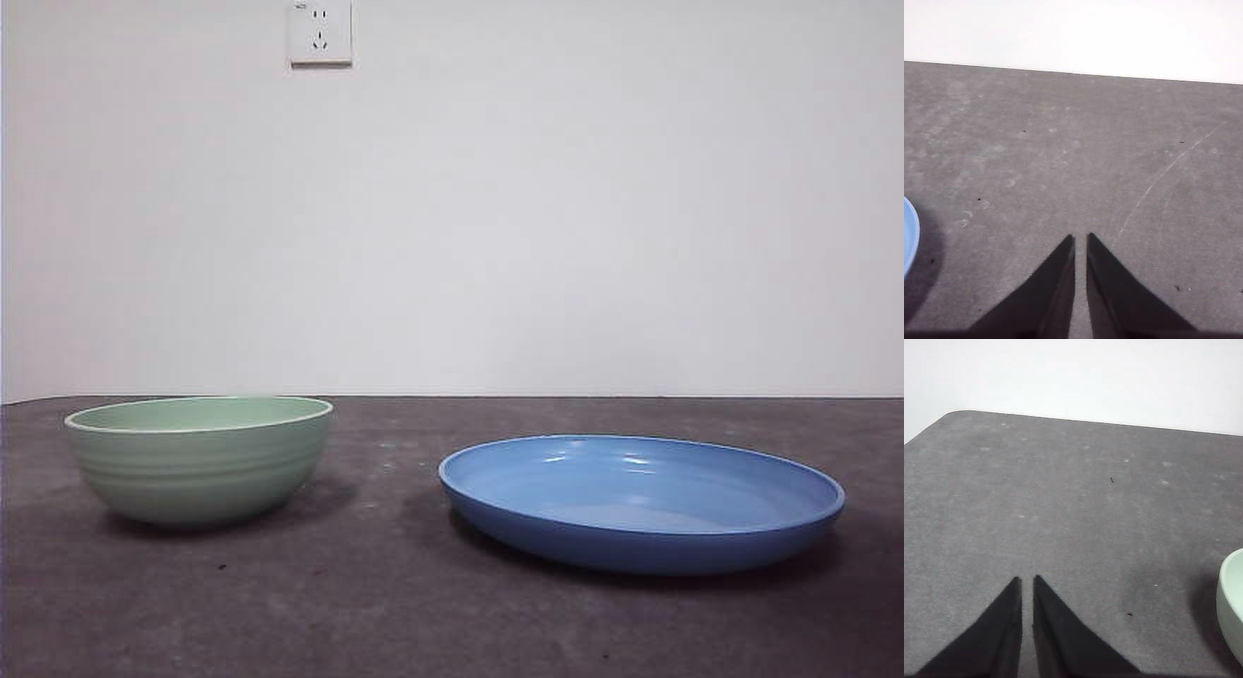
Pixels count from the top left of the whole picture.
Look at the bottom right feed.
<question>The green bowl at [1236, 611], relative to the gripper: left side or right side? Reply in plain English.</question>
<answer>To grasp the green bowl at [1236, 611], the jaws have to slide right.</answer>
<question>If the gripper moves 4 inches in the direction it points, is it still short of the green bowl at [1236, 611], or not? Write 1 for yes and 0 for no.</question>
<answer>0</answer>
